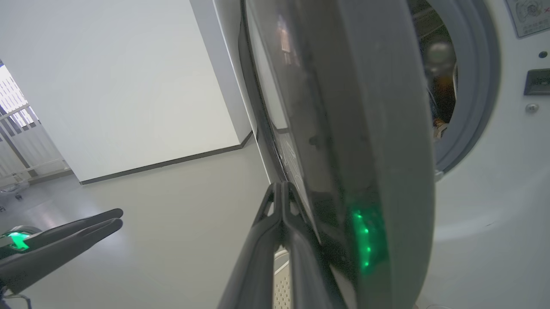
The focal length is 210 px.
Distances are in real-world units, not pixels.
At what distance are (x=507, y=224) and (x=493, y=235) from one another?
2.3cm

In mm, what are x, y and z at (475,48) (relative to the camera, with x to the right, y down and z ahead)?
(178, -95, 177)

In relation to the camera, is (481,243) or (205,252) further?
(205,252)

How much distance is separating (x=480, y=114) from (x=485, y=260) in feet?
0.581

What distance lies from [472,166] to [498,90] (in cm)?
8.5

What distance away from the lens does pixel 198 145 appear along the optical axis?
1.556 metres

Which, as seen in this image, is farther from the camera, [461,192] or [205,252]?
[205,252]

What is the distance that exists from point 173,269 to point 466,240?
2.514 ft

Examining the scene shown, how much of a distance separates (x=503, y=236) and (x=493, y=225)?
0.014m

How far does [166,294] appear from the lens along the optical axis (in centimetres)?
60.7

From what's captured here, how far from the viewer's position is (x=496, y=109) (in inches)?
7.33

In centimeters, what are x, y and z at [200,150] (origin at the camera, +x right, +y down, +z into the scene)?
(-54.3, -3.2, 155.5)

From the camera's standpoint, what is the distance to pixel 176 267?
0.695m

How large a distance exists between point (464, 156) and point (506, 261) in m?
0.126

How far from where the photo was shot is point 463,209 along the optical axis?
247 mm

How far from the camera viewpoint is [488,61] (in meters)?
0.175

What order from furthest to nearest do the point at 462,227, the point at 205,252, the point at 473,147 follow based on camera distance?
1. the point at 205,252
2. the point at 462,227
3. the point at 473,147

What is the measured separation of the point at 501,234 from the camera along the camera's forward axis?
0.213 metres

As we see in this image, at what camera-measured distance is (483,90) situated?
0.611ft

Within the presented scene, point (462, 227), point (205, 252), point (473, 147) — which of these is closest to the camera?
point (473, 147)

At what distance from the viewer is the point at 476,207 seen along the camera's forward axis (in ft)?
0.767

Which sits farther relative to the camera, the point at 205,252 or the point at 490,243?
the point at 205,252

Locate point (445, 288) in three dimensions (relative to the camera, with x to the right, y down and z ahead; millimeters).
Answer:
(253, 196, 299)
